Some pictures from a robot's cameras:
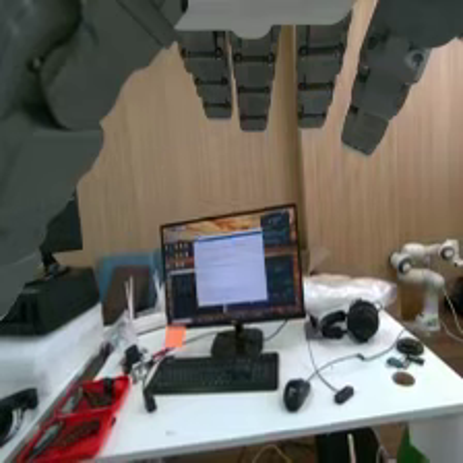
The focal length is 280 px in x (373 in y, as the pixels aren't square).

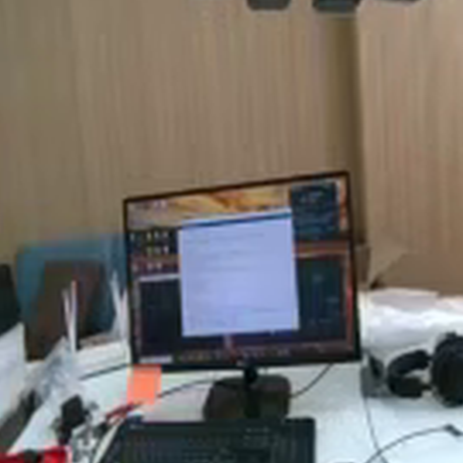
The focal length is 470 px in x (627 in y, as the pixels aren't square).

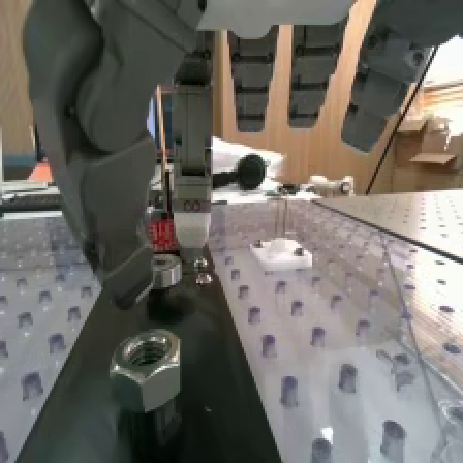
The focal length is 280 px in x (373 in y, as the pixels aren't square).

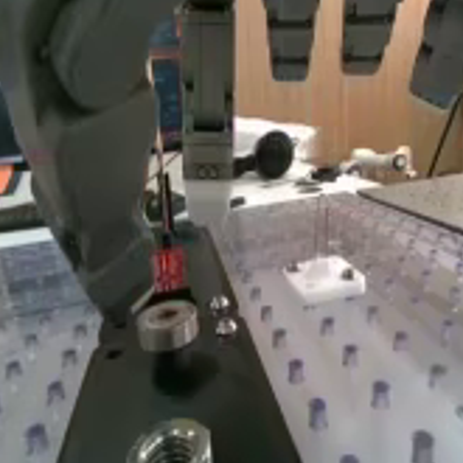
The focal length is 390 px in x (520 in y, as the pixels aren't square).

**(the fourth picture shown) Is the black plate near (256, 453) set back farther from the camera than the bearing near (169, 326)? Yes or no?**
no

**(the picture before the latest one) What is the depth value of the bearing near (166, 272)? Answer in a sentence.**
Seen from the camera, the bearing near (166, 272) lies at a depth of 0.140 metres.

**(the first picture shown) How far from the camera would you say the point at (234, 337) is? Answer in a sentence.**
Looking through the camera, the point at (234, 337) is about 1.128 metres away.

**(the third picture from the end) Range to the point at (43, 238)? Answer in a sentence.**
Along the camera's viewing axis, the point at (43, 238) is 2.749 metres out.

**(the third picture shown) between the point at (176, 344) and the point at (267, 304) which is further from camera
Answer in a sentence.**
Of the point at (176, 344) and the point at (267, 304), the one farther from the camera is the point at (267, 304).

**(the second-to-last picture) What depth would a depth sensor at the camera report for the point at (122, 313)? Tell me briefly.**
The point at (122, 313) is at a depth of 0.138 metres.

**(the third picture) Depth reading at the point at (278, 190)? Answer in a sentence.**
Measured from the camera, the point at (278, 190) is 0.972 metres away.

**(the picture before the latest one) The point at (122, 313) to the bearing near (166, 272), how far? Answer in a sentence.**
Going straight from the point at (122, 313) to the bearing near (166, 272) covers 0.026 metres.

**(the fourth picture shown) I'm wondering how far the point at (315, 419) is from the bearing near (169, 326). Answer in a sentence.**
Measured in 3D, the distance from the bearing near (169, 326) to the point at (315, 419) is 0.058 metres.

